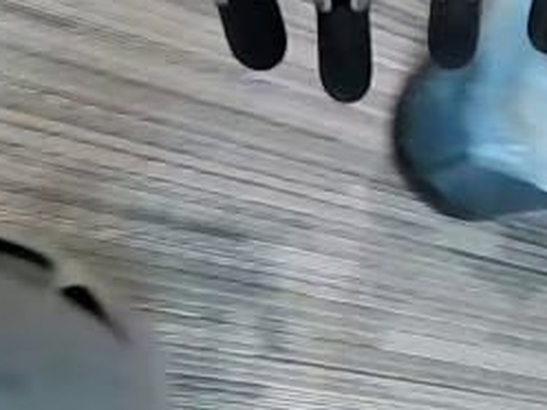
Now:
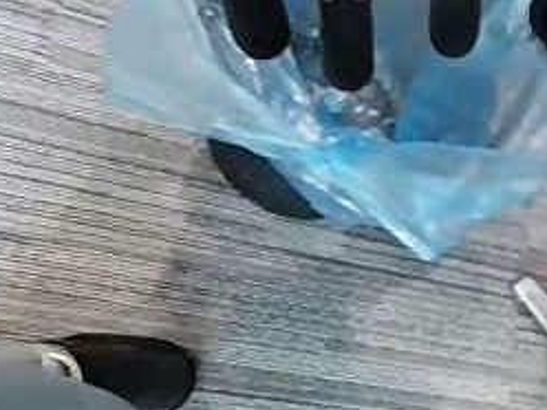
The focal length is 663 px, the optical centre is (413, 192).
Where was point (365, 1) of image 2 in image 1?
on the gripper
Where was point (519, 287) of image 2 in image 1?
out of view
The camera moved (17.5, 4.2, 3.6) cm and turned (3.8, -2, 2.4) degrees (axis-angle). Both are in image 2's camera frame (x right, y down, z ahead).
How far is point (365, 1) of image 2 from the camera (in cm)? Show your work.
Match in image 1: it moves with the camera, so can't triangulate
Depth: about 15.7 cm
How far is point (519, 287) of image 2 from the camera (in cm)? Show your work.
Match in image 1: out of view, so can't triangulate
Depth: about 64.4 cm
